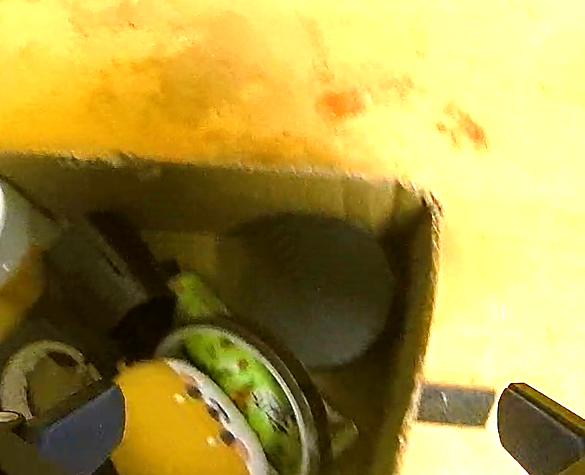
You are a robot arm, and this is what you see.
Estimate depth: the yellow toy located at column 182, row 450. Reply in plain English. 18.1 cm from the camera.
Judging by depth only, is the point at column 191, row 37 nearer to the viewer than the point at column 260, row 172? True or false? False.
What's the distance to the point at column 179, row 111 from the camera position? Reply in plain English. It's about 30.4 cm away.
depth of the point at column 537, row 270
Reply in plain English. 25.0 cm or so.
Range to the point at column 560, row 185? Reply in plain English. It's about 26.2 cm away.
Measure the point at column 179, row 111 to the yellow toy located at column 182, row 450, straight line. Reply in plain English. Roughly 18.7 cm.
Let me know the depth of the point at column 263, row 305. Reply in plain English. Estimated at 21.4 cm.
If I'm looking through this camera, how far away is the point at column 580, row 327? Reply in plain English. Around 23.9 cm.
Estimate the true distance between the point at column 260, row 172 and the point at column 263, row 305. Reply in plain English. Estimated: 4.9 cm.
